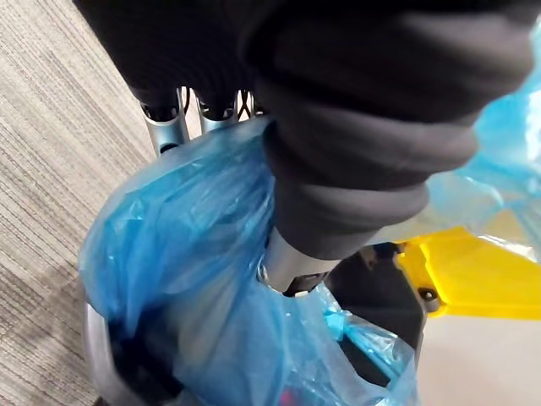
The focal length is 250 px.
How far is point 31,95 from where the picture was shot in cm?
41.3

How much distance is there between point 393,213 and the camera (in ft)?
0.230

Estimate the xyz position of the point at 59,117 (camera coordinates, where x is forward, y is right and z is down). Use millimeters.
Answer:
(432, -371, -159)

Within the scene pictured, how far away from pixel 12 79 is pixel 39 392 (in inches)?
18.92

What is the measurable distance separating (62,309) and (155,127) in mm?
409

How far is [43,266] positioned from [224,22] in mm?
482

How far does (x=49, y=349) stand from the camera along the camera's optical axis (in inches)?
14.30

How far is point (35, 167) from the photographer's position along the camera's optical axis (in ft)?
1.304

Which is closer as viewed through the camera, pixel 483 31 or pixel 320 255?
pixel 483 31

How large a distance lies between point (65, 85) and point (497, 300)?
770 millimetres

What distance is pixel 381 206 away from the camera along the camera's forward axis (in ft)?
0.221

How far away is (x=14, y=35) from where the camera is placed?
411mm

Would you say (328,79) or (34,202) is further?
(34,202)

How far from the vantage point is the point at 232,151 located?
111mm

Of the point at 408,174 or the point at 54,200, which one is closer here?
the point at 408,174

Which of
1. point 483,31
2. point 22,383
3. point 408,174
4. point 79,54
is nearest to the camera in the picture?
point 483,31

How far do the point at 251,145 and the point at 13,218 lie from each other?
1.505 ft

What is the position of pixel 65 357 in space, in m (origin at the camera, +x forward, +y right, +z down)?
(0.373, -0.314, 0.217)

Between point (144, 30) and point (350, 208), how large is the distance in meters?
0.073

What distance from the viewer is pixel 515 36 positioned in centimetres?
3.9

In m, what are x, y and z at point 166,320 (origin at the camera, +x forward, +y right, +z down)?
(0.128, -0.055, 0.056)

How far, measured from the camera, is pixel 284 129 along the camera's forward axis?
6.1cm

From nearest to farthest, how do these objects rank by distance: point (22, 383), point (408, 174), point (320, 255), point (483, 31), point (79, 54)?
point (483, 31) < point (408, 174) < point (320, 255) < point (22, 383) < point (79, 54)
